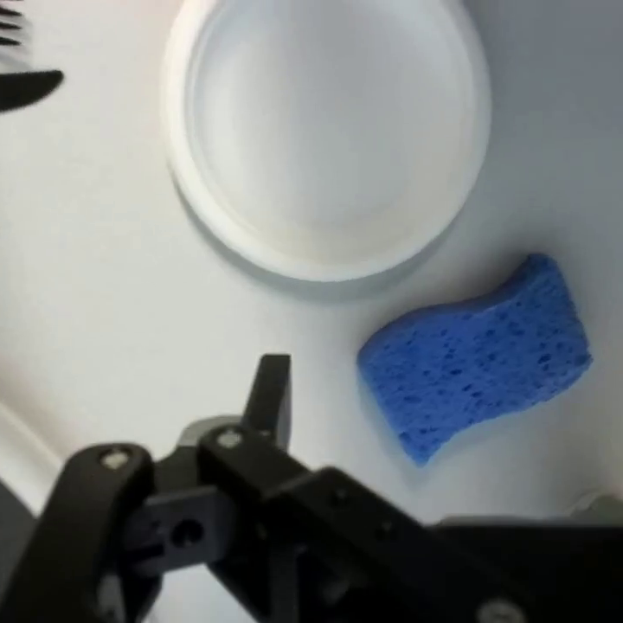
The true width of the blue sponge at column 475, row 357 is 6.5cm.
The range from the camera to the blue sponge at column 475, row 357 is 32.0cm.
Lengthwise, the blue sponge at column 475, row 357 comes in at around 11.2cm.
